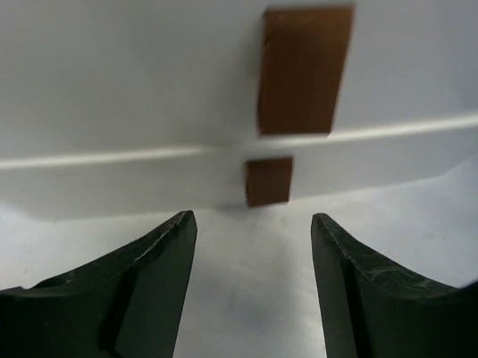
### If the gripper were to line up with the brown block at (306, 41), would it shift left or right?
Right

